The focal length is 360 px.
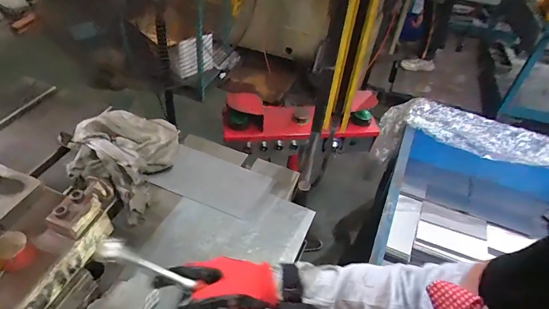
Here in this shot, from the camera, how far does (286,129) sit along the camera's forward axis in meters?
1.296

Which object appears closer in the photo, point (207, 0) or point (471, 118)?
point (471, 118)

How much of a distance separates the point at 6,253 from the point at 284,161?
3.249ft

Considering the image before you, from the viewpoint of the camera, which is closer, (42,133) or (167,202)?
(167,202)

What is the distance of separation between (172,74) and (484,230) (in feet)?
6.968

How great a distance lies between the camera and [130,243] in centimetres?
65.2

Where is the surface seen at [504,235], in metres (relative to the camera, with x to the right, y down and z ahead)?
(0.938, 0.332, 1.486)

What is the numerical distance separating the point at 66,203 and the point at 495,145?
5.110ft

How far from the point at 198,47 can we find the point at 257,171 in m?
1.730

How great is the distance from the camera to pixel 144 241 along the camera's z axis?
2.161 ft

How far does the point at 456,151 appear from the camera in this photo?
1.642 metres

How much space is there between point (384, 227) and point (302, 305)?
2.812 ft

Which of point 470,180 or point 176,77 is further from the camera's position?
point 176,77

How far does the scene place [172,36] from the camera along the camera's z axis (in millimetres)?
2389

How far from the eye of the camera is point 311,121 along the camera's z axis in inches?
52.00

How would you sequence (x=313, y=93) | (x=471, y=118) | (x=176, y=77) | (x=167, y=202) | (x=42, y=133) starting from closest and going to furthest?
(x=167, y=202)
(x=42, y=133)
(x=471, y=118)
(x=176, y=77)
(x=313, y=93)

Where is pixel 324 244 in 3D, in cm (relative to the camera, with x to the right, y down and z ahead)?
(25.5, 45.7, 184.2)

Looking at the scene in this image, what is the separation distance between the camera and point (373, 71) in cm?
275.0

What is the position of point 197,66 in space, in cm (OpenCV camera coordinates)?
(-54.7, -62.3, 258.6)

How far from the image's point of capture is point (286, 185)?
779mm

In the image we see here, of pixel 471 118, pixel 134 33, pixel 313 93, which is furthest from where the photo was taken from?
pixel 313 93

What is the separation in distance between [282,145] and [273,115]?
0.396ft

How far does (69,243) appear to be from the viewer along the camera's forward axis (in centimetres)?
50.9
